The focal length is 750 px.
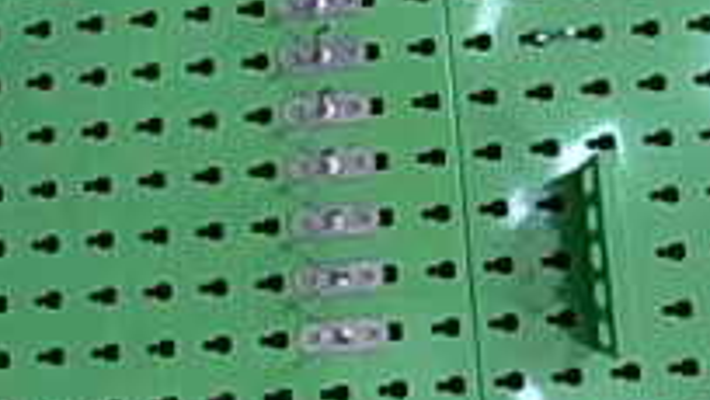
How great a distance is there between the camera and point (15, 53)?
2.254 feet

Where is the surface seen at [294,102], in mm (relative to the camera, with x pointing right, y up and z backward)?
(-55, 86, -675)

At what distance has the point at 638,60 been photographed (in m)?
0.67

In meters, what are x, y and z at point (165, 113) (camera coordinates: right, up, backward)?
(-0.171, 0.078, -0.677)

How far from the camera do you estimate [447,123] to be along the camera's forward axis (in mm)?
670

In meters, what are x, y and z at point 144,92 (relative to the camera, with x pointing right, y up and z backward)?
(-0.191, 0.097, -0.680)

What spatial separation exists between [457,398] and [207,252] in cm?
25.2

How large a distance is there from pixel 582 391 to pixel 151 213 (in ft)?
1.33

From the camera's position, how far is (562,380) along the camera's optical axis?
0.65 meters

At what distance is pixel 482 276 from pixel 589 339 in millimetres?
103

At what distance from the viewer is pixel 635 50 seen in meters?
0.68

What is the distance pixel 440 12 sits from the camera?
0.68 m

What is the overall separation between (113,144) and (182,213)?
0.09 metres

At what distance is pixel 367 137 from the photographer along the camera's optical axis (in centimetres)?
67.1

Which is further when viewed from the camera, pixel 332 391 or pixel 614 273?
pixel 332 391

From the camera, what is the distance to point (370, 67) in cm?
67.8

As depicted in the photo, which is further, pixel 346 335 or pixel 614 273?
pixel 346 335

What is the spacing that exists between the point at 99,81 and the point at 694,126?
53.4 cm

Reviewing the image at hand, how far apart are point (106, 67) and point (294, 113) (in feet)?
0.58

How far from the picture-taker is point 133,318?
654 mm

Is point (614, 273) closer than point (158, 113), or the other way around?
point (614, 273)
